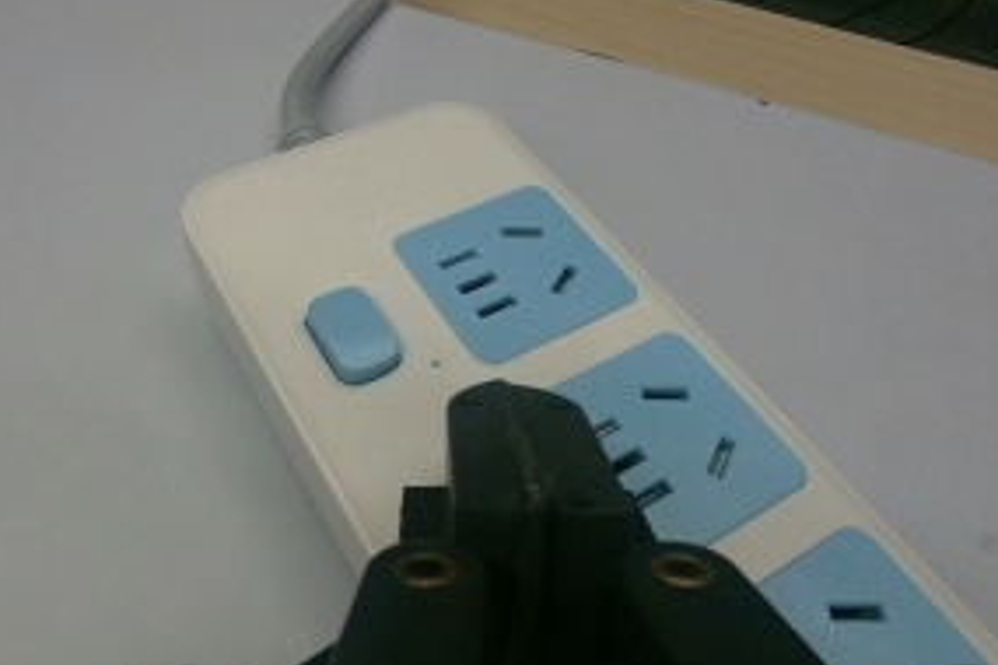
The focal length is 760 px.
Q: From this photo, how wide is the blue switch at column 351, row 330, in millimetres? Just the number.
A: 12
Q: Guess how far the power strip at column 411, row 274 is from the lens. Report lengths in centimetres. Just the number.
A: 13.6
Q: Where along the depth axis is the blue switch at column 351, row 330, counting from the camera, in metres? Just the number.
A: 0.126
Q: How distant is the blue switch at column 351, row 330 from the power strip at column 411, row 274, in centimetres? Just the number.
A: 1.8
